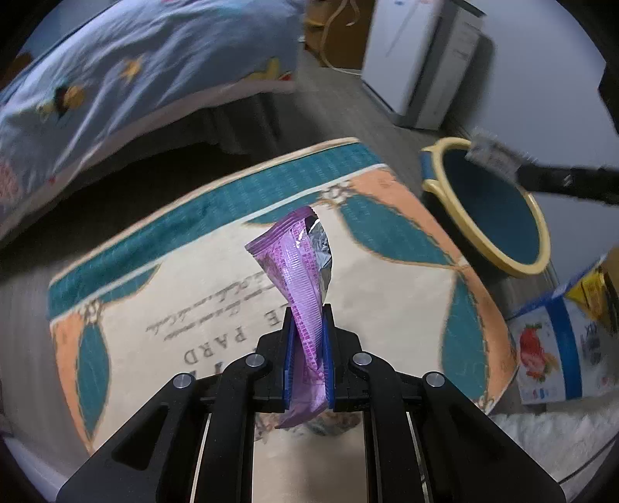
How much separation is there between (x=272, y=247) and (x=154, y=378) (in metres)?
0.18

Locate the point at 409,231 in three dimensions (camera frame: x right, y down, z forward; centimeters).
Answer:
(11.2, -2.8, 25.3)

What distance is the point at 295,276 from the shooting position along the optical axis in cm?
10.3

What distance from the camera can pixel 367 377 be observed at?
7.0cm

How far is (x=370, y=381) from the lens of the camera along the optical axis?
0.221 ft

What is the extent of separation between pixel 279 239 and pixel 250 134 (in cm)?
41.0

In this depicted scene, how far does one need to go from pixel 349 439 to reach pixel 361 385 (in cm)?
14.3

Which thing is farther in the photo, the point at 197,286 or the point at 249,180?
the point at 249,180

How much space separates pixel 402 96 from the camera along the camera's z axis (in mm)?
660

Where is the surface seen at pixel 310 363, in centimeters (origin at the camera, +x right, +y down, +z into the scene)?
(0.0, 4.7, 9.6)

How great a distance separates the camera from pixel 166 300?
20.0 centimetres

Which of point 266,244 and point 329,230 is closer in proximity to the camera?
point 266,244

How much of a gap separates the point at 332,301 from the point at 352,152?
206 millimetres

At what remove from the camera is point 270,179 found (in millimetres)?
270

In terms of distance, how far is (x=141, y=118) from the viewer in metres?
0.27

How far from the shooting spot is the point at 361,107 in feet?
2.65

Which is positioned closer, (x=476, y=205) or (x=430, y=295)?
(x=430, y=295)
